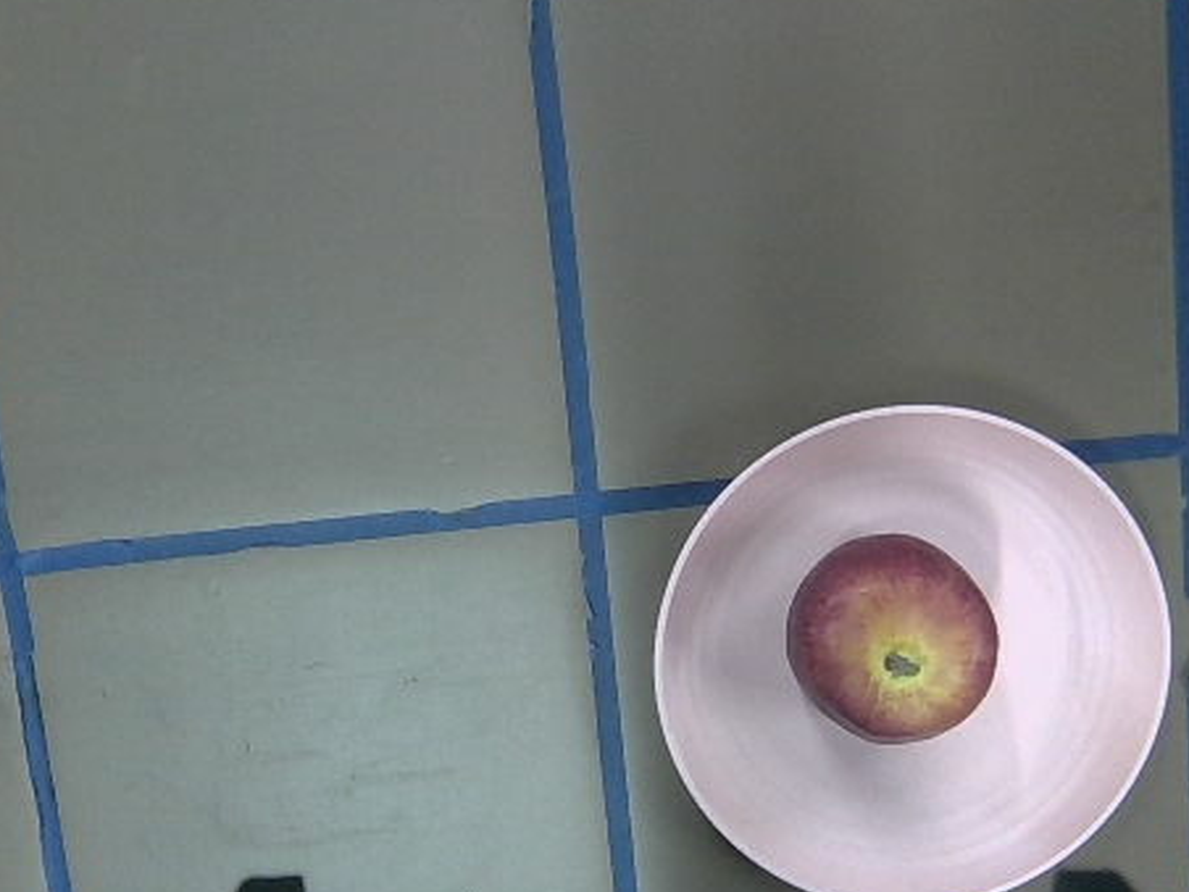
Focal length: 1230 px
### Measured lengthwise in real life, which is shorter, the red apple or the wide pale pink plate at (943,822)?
The red apple

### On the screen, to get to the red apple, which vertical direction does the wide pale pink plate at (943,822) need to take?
Up

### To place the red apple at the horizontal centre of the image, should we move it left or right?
Left

